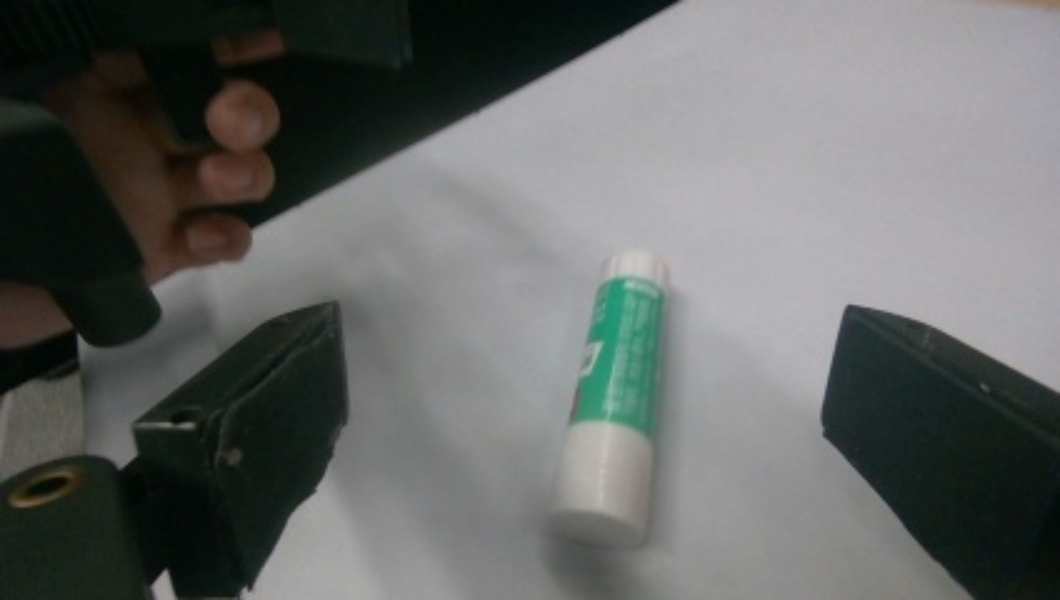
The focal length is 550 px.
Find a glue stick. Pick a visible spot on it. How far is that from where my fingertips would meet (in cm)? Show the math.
Where the fingertips would meet: at (572, 331), depth ≈ 11.2 cm
Glue stick: at (601, 493), depth ≈ 13.8 cm
Ahead = object depth - fingertip depth = 13.8 - 11.2 = 2.6 cm
Right of the fingertips ≈ 1.0 cm
Down from the fingertips ≈ 4.3 cm
Total distance = √(ahead² + right² + down²) = √(2.6² + 1.0² + 4.3²) = 5.1 cm
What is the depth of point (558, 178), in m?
0.281
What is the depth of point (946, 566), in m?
0.070
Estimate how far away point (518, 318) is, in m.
0.220
